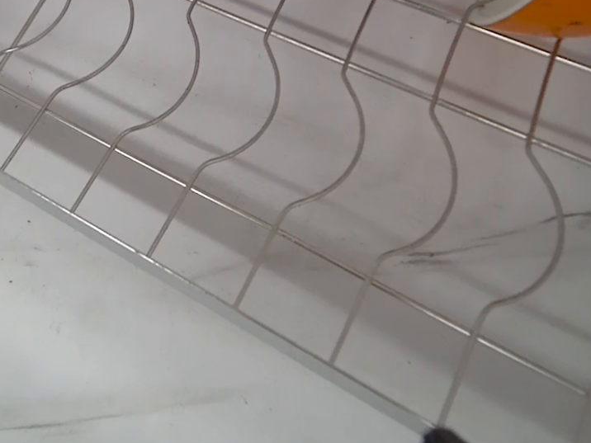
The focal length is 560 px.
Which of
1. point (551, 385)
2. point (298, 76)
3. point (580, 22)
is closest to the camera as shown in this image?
point (580, 22)

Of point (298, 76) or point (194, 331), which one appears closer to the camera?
point (194, 331)

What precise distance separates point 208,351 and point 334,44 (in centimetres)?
15.9

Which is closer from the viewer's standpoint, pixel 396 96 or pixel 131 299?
pixel 131 299

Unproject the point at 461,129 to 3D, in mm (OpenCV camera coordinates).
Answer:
(75, -44, 296)

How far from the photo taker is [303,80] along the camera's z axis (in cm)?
29.1

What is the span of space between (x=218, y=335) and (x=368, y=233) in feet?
0.268

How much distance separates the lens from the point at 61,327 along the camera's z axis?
0.796 ft

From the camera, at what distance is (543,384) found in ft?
0.883

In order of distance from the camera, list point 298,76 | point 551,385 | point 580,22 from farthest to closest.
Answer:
point 298,76, point 551,385, point 580,22

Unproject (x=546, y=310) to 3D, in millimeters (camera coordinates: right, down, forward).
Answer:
(99, 32, 278)

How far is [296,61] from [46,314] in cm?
17.3

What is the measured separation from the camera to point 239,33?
29.4 centimetres

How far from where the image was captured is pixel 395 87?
0.973 ft

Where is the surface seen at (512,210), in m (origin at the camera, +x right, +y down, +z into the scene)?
(0.092, -0.007, 0.288)

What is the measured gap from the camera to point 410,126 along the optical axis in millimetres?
292

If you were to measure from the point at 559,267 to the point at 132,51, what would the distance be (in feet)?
0.722

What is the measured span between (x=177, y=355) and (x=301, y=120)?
0.122m

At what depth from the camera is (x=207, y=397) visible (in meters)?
0.246

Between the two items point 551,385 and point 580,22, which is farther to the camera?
point 551,385

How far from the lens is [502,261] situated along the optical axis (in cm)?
28.1

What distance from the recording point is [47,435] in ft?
0.757

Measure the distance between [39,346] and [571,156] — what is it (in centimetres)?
25.7
